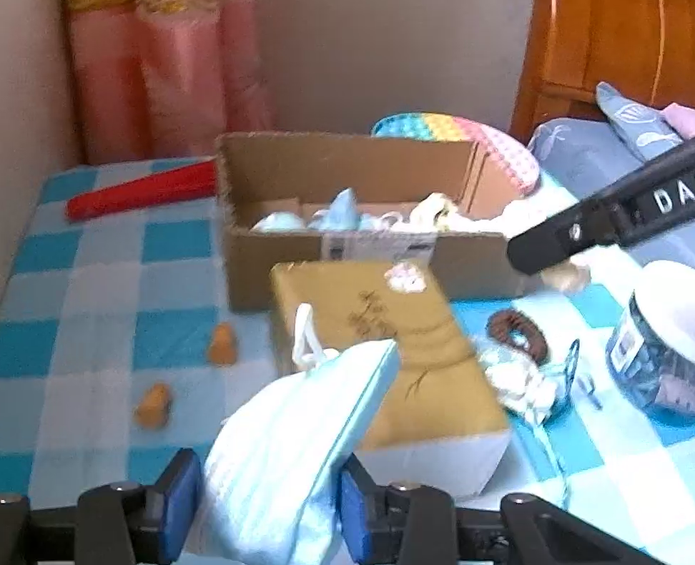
how far away is the surface at <85, 378> from the camera in this shot
Answer in a sentence.

The surface at <85, 378> lies at roughly 29.5cm from the camera.

How much distance lies between the surface at <446, 364> and the surface at <280, 33>, point to point? Answer in a sentence.

The segment joining the surface at <446, 364> and the surface at <280, 33> has a length of 104.7cm.

quick q: the surface at <58, 166> under 100cm from the cam?

Yep.

From this vantage point, how far off is the surface at <446, 364>? Answer in a sentence.

The surface at <446, 364> lies at roughly 25.4cm from the camera.

